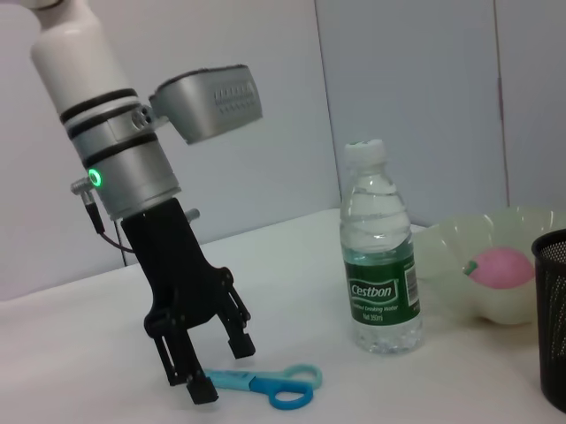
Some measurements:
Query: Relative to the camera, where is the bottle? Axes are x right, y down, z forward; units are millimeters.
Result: 69, 22, 426
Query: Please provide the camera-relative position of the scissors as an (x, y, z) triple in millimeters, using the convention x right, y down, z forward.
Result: -16, 135, 424
